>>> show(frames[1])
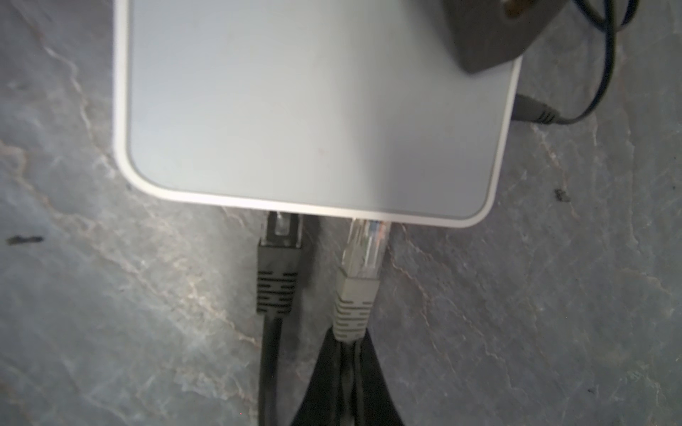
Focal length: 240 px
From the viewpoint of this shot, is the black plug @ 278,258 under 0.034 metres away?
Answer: No.
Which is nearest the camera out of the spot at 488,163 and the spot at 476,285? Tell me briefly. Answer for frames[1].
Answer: The spot at 488,163, it seems.
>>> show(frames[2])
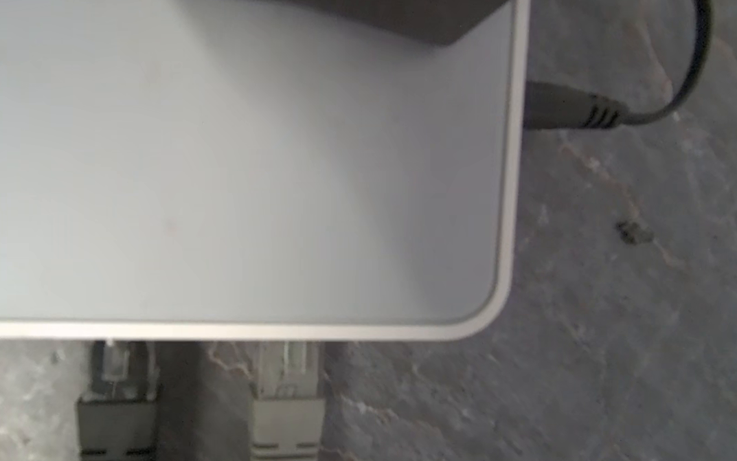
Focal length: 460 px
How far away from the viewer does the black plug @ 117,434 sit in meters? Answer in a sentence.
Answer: It's about 0.070 metres away.
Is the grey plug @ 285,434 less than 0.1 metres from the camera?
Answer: Yes.
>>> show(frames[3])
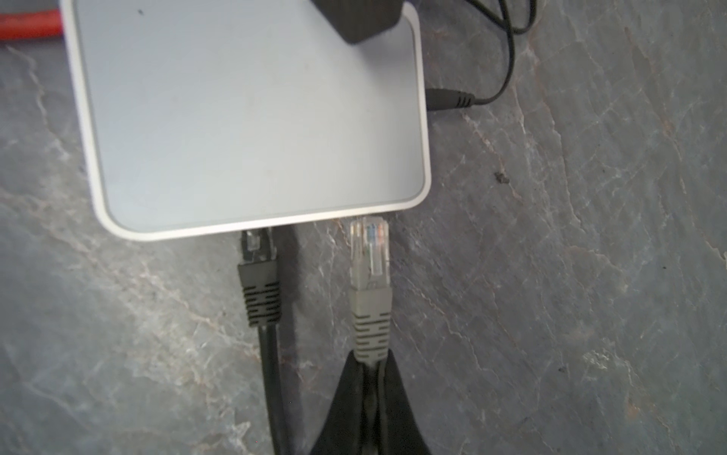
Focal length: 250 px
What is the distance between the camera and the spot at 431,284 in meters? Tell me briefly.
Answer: 0.125 metres from the camera.
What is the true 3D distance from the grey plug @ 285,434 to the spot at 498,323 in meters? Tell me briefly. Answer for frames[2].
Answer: Roughly 0.056 metres.
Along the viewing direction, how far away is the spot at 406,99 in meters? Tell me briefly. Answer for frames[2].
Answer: Approximately 0.077 metres.
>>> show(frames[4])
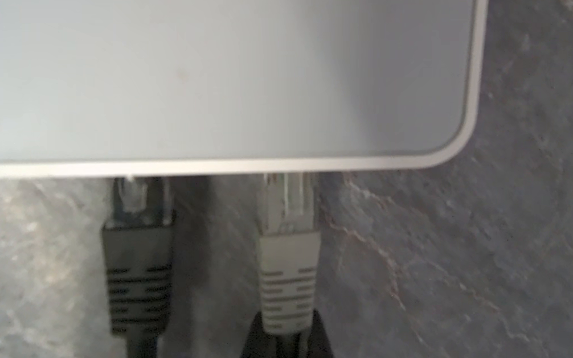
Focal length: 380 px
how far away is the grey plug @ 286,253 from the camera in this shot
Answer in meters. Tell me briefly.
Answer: About 0.085 metres.
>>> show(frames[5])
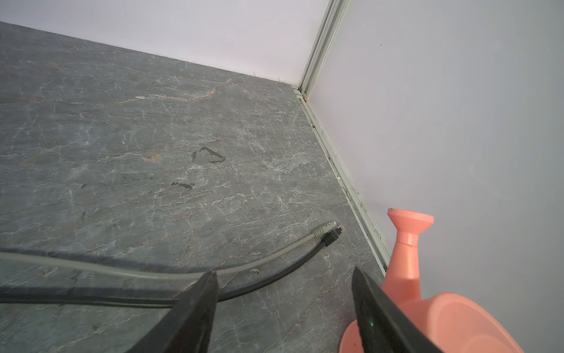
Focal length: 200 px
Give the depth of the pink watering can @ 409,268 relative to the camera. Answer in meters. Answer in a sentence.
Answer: The pink watering can @ 409,268 sits about 0.194 metres away.
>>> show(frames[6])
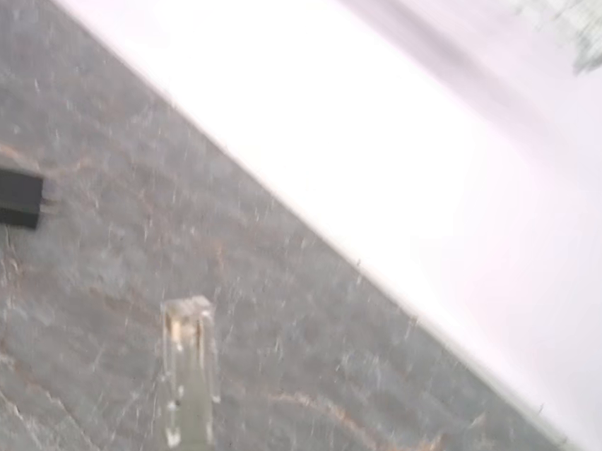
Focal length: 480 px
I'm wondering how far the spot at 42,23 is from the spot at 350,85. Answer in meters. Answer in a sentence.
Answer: The distance is about 0.321 metres.
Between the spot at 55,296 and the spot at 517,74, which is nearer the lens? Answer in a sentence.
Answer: The spot at 55,296 sits closer.
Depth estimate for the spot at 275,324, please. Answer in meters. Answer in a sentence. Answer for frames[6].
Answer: The depth is 0.427 metres.
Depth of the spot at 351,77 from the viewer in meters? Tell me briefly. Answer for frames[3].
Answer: 0.088 metres or so.
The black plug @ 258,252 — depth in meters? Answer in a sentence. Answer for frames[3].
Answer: It's about 0.088 metres away.
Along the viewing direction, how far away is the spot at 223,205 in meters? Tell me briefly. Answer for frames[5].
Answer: Close to 0.272 metres.
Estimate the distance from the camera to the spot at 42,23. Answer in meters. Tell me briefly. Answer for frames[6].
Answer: Roughly 0.462 metres.
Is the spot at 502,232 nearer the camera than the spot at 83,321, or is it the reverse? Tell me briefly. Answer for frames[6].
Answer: Should be the spot at 83,321.
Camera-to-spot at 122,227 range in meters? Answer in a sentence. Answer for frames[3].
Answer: Its depth is about 0.071 metres.
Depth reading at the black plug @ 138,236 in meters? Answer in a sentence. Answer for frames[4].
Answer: That's 0.080 metres.
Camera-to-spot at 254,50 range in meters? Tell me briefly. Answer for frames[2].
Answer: Looks like 0.068 metres.
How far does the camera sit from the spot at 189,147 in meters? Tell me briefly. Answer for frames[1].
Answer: Roughly 0.061 metres from the viewpoint.
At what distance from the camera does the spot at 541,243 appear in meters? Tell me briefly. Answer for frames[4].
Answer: Estimated at 0.119 metres.
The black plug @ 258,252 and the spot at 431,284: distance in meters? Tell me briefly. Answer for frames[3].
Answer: ~0.081 metres
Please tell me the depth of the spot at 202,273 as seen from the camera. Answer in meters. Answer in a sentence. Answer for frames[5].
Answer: The spot at 202,273 sits about 0.207 metres away.
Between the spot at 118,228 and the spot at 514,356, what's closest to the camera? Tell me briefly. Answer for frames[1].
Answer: The spot at 118,228, I think.
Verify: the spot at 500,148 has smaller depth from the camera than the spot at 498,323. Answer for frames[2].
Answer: Yes.
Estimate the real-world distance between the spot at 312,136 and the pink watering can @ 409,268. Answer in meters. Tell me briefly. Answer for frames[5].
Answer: Roughly 0.307 metres.
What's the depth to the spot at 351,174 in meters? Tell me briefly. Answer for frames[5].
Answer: 0.437 metres or so.
